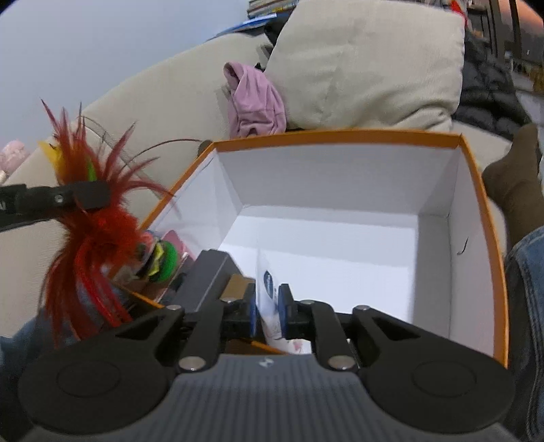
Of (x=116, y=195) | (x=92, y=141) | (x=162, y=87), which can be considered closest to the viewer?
(x=116, y=195)

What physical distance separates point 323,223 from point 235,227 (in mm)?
127

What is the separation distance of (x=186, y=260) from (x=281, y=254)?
0.404 feet

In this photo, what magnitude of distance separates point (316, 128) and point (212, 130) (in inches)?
8.55

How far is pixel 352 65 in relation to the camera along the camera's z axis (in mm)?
388

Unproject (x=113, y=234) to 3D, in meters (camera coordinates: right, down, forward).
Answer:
(-0.103, 0.004, 0.147)

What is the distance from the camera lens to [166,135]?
435mm

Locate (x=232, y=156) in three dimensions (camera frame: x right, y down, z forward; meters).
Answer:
(-0.046, -0.094, 0.320)

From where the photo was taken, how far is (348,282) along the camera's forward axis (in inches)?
9.97

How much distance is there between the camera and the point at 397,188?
0.261 metres

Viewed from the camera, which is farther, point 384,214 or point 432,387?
point 384,214

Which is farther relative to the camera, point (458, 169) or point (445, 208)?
point (445, 208)

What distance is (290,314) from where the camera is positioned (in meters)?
0.093

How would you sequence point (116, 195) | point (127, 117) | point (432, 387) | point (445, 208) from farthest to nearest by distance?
point (127, 117) → point (445, 208) → point (116, 195) → point (432, 387)

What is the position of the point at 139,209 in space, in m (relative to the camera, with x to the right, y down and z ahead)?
(-0.217, -0.031, 0.393)

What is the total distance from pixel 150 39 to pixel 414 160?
81.9cm

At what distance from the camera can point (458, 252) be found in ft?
0.634

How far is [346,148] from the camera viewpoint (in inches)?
9.82

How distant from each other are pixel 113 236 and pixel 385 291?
0.799 ft

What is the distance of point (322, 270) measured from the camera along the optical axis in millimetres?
275

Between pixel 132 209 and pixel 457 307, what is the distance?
457mm

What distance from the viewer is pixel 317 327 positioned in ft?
0.244

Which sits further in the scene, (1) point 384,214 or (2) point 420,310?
(1) point 384,214
